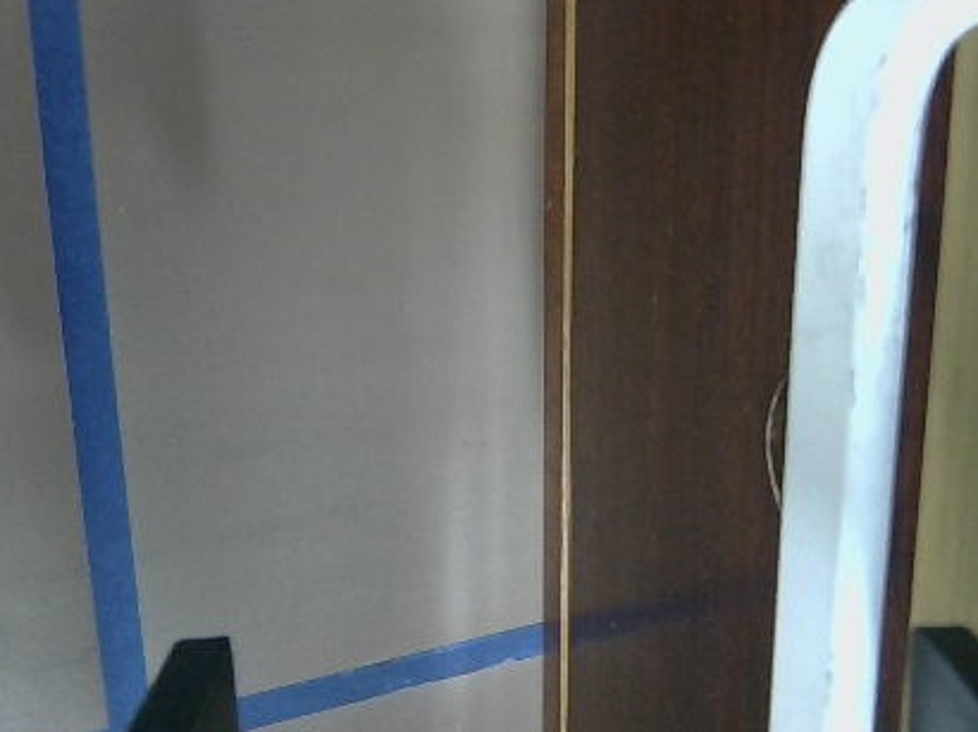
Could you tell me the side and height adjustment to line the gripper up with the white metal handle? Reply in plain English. That's 1.3 inches to the right and 3.4 inches up.
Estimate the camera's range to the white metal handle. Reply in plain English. 4.9 inches, roughly.
